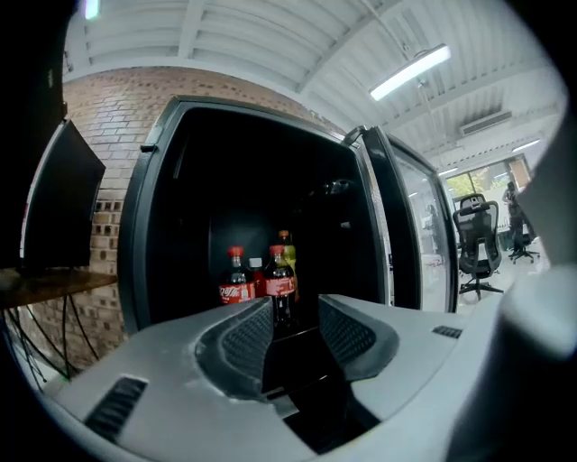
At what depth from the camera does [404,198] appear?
0.183 m

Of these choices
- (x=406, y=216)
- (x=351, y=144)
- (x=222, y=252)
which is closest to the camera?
(x=406, y=216)

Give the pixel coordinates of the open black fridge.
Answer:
[151, 235]

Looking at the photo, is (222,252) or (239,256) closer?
(239,256)

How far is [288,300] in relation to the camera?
0.243 meters

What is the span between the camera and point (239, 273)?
216 millimetres

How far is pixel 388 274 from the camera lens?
8.07 inches

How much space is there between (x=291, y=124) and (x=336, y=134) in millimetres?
106

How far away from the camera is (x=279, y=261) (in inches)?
10.54

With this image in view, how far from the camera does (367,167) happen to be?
0.808 feet

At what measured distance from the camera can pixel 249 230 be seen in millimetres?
428

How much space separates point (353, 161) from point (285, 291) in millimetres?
293

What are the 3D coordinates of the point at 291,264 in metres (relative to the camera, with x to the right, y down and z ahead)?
(0.005, 0.100, 0.382)

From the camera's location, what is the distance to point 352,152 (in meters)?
0.249

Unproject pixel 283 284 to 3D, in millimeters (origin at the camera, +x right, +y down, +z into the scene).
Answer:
(-12, 101, 240)

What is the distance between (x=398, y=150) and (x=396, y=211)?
166 millimetres

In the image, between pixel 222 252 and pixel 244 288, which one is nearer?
pixel 244 288

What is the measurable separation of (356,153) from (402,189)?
0.124 metres

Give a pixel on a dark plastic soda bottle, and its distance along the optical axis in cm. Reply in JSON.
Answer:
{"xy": [279, 282], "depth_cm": 24.0}
